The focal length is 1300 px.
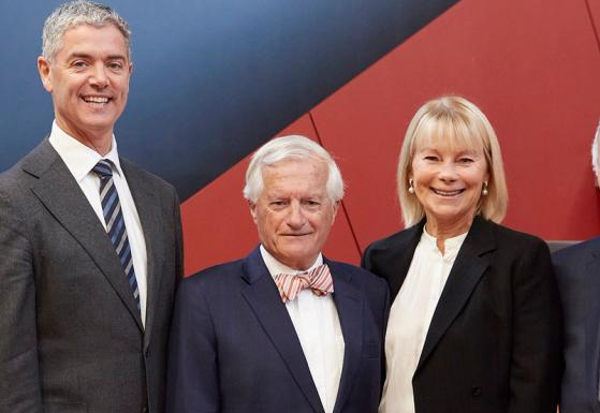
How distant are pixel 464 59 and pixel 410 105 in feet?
0.98

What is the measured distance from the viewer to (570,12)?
16.1 feet

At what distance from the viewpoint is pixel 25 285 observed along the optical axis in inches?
89.1

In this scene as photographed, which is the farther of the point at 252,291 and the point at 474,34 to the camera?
the point at 474,34

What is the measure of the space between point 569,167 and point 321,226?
2.61 metres

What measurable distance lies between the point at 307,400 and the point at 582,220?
277cm

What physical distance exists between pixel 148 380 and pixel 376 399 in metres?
0.43

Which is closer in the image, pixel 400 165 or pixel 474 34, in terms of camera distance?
pixel 400 165

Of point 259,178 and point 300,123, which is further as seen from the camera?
point 300,123

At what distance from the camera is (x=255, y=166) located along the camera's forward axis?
245 cm

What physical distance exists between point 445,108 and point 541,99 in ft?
7.66

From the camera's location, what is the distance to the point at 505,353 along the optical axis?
2445mm

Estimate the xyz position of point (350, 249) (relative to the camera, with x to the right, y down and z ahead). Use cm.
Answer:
(16, 14, 426)

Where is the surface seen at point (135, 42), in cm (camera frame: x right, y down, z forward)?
(-62, -62, 495)

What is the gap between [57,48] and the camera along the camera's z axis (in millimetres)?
2407

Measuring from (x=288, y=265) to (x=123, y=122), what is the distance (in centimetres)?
255

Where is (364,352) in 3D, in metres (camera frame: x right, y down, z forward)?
(0.12, 0.27, 2.43)

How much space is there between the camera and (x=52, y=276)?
7.57 feet

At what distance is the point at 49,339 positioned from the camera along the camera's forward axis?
232 cm

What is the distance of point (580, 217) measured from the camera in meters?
4.90

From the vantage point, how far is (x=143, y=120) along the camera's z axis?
495 cm
